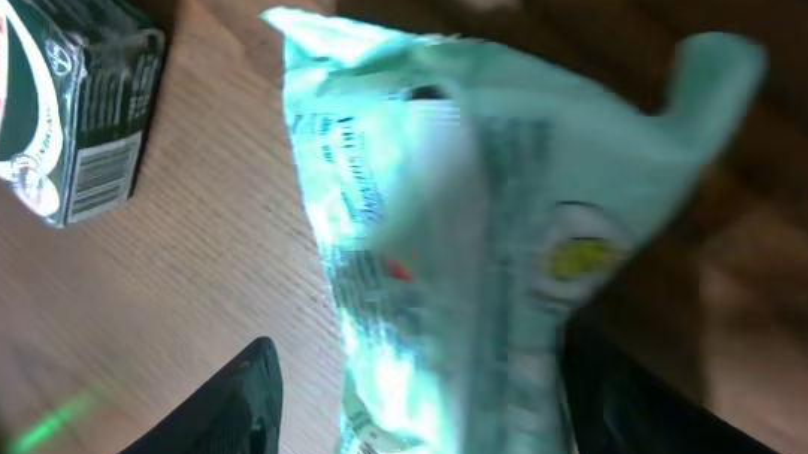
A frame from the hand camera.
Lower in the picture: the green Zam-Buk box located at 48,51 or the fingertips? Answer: The fingertips are lower in the picture.
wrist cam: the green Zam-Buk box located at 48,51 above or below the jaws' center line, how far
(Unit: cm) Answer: 5.5 cm up.
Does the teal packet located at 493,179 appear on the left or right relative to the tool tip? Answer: I'd say right.
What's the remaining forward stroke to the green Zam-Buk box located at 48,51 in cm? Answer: Approx. 4.0 cm.
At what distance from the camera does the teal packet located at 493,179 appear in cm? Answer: I'd say 7.5 cm.
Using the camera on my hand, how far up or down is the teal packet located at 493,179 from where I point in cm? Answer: Moving 4.1 cm up aligns it.
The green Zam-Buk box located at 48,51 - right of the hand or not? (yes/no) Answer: No
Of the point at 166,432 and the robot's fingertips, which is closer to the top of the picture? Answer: The robot's fingertips are nearer the top of the picture than the point at 166,432.
